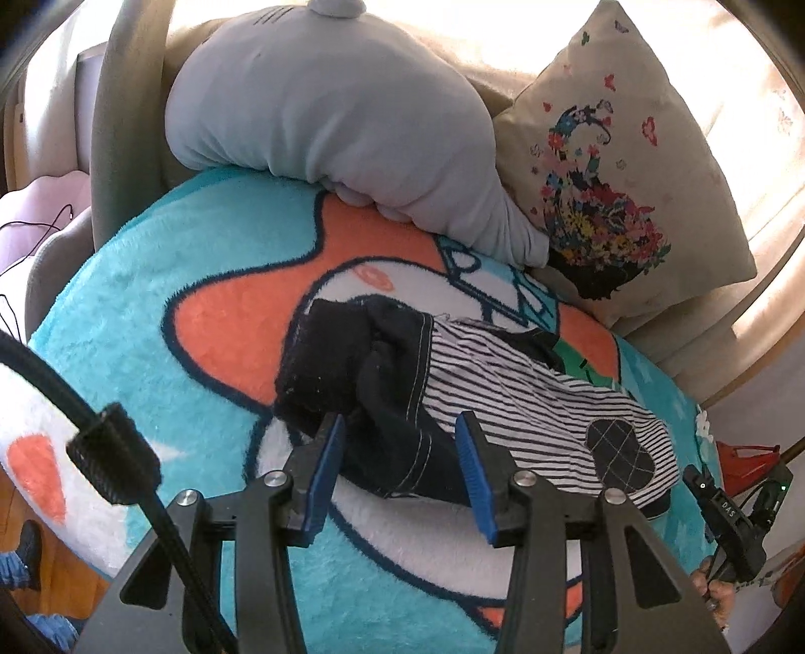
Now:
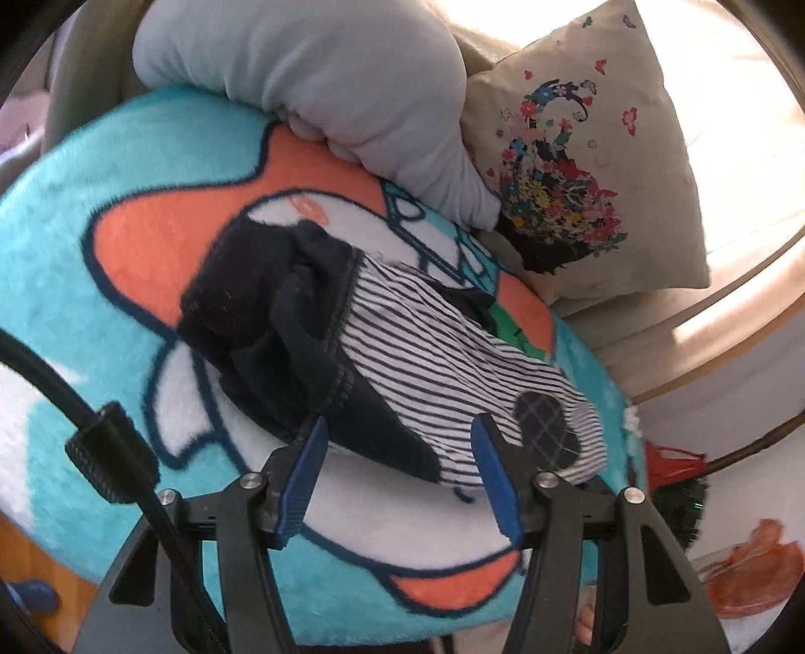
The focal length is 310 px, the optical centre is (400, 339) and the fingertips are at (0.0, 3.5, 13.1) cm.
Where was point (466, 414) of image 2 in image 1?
[541, 453]
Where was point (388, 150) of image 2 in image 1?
[436, 207]
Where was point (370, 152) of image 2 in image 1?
[419, 211]
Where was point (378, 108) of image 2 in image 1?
[419, 169]
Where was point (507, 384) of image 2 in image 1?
[578, 416]
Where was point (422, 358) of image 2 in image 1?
[496, 408]
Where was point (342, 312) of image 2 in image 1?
[422, 378]
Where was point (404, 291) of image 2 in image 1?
[474, 346]
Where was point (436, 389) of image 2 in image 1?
[512, 434]
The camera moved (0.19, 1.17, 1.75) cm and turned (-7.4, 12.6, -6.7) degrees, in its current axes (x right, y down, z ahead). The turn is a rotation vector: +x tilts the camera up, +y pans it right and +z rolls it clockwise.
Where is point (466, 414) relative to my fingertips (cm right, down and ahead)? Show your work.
In image 1: (541, 453)
Lens distortion: too large to triangulate
Estimated depth: about 18.9 cm
Right of the camera: about 4.2 cm
Down from the camera: about 4.8 cm
Offset = (right, down, depth) - fingertips = (4.2, 4.8, 18.9) - (0.0, 3.5, 13.1) = (4.2, 1.3, 5.8) cm
If I closed now, would that point be between the fingertips? no
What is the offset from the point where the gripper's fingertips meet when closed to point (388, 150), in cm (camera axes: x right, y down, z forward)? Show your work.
In image 1: (436, 207)
Lens distortion: too large to triangulate
Estimated depth: about 24.5 cm
Right of the camera: about -1.1 cm
Down from the camera: about -17.2 cm
Offset = (right, down, depth) - fingertips = (-1.1, -17.2, 24.5) - (0.0, 3.5, 13.1) = (-1.1, -20.7, 11.4) cm
If I closed now, would that point be between the fingertips? no
